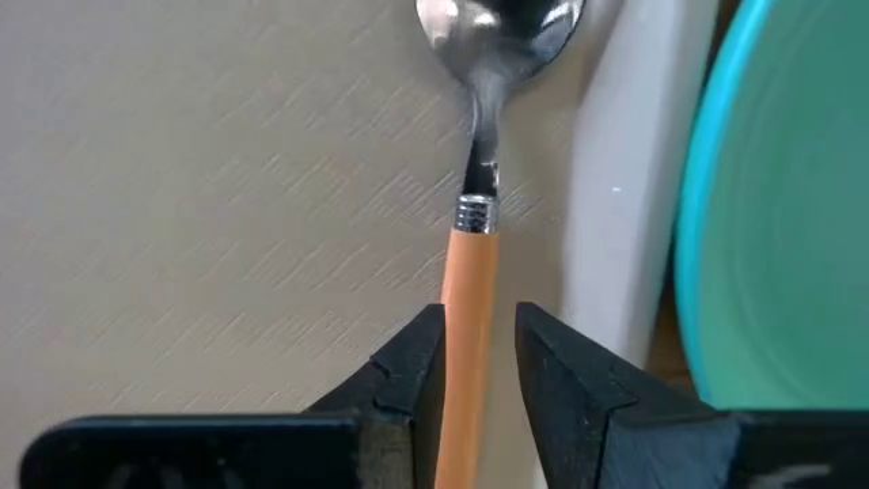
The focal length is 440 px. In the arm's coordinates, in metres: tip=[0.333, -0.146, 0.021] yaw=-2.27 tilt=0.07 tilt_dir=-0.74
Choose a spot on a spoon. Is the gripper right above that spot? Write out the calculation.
Spoon: pixel (474, 204)
Going straight down, the gripper lands at: (478, 296)
Error right in the image ≈ -0.002 m
Error up in the image ≈ 0.026 m
Image right, in the arm's axes = (cos(yaw), sin(yaw)) = (cos(-2.27), sin(-2.27)) = (-0.644, -0.765)
Image up, in the arm's axes = (-sin(yaw), cos(yaw)) = (0.765, -0.644)
Move = error right * image right + error up * image up = -0.002 * (-0.644, -0.765) + 0.026 * (0.765, -0.644) = (0.021, -0.015) m
New position = tip + move = (0.333, -0.146) + (0.021, -0.015) = (0.354, -0.161) m
Length of the move = sqrt(0.021^2 + (-0.015)^2) = 0.026 m
Lined up (within 0.02 m)? 0.026 >= 0.02, so no
